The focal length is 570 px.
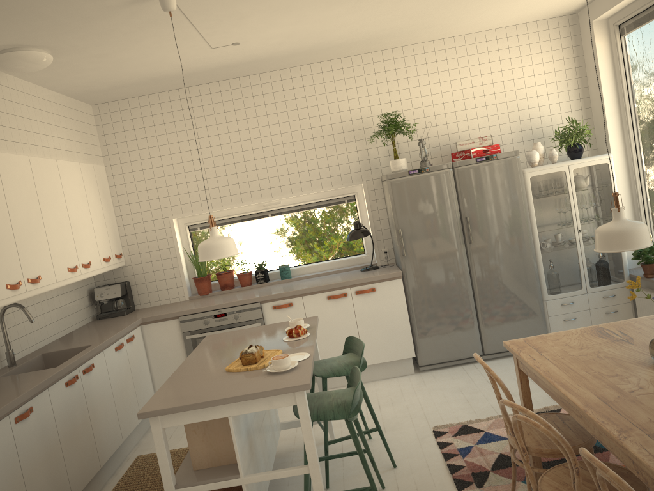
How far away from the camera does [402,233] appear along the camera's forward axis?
4.82m

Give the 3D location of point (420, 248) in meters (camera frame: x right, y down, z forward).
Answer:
(0.80, 0.06, 4.86)

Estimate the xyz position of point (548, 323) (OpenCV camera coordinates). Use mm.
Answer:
(1945, 717, 4964)

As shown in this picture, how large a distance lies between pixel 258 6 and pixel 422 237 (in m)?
2.31

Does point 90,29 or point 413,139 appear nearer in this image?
point 90,29

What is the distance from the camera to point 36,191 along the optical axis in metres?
4.02

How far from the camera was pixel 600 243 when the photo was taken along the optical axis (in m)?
2.41

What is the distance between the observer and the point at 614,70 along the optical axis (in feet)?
16.4

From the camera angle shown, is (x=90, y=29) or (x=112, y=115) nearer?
(x=90, y=29)

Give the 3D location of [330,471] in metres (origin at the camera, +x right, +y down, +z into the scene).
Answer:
(0.02, 1.42, 3.50)

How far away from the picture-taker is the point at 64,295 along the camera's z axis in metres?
4.82

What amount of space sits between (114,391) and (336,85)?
323 cm

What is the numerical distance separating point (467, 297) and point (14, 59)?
12.4ft

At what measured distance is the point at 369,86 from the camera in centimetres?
526

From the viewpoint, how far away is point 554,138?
17.3 feet

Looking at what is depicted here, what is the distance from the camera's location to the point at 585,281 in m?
4.93

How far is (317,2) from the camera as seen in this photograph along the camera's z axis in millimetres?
3633

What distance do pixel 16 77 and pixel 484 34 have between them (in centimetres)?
391

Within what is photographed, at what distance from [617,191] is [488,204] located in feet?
3.71

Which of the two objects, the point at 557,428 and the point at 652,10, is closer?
the point at 557,428

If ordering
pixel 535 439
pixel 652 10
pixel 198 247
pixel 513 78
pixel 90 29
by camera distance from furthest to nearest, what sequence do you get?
pixel 513 78 > pixel 652 10 > pixel 90 29 > pixel 198 247 > pixel 535 439

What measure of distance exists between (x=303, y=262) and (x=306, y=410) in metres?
3.05

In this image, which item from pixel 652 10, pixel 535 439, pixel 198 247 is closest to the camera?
pixel 535 439
